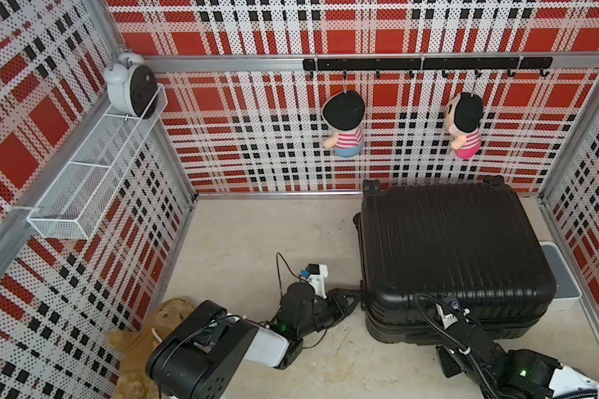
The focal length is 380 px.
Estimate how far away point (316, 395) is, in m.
0.848
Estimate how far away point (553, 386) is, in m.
0.530
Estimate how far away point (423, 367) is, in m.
0.874
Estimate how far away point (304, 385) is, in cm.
85.8
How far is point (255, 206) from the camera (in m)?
1.229
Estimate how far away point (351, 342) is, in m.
0.916
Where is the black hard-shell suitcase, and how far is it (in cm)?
(449, 240), 86.3 cm
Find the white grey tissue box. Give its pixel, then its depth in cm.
(568, 292), 94.9 cm
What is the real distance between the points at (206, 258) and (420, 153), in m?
0.722
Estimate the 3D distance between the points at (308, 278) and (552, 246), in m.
0.681
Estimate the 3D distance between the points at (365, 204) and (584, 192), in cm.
66.1
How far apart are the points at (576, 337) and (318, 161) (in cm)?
87.1
